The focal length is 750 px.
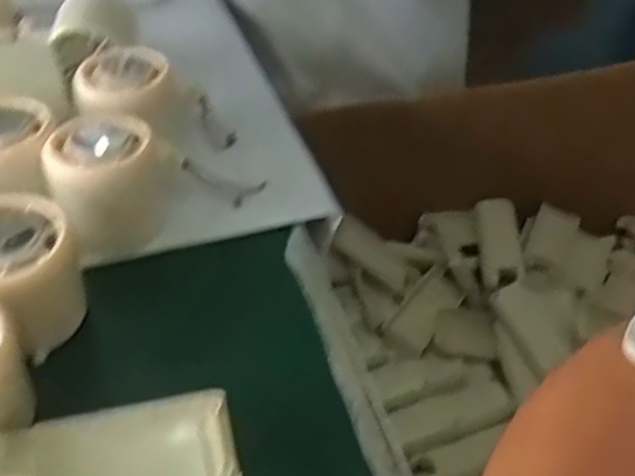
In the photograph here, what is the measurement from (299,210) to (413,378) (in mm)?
319

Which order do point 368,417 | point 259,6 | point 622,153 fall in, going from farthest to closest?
point 622,153 → point 259,6 → point 368,417

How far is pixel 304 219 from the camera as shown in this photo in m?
0.426

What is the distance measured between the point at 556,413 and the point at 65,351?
0.222 m

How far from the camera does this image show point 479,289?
2.494ft

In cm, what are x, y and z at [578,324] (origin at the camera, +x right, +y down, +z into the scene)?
(24.2, 8.1, 69.8)

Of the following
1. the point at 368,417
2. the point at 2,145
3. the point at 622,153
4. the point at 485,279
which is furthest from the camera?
the point at 622,153

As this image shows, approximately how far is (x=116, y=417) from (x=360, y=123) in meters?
0.529

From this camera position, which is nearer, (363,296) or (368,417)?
(368,417)

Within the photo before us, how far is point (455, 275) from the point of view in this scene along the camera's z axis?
2.407 feet

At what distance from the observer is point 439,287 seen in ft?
2.409

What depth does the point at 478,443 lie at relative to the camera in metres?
0.655

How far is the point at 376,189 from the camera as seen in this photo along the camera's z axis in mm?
865

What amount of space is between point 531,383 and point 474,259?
0.458ft

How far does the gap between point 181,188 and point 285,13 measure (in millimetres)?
328

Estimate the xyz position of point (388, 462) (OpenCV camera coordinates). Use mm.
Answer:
(30, 94, 314)

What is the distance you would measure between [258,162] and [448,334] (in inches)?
12.79

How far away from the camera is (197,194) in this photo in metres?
0.416

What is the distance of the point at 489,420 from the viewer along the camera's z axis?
0.670 meters

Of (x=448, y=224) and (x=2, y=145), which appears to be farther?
(x=448, y=224)

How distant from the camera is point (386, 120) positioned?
30.00 inches

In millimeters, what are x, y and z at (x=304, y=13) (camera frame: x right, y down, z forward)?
(-12, -205, 684)

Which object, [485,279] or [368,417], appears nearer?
[368,417]
